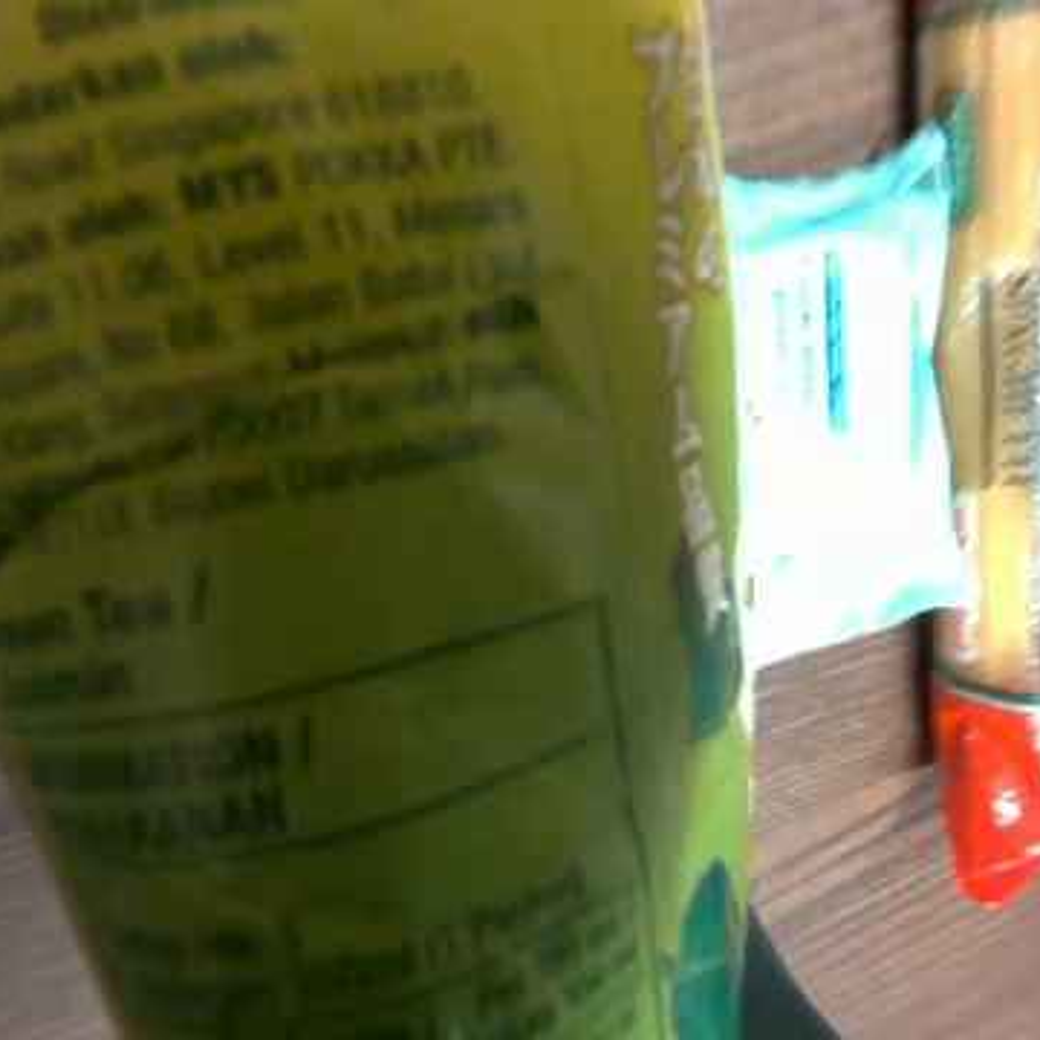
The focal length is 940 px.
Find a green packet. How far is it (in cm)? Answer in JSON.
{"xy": [850, 561], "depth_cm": 24.6}
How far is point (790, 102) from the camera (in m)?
0.231
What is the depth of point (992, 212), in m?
0.225
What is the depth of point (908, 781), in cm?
30.6
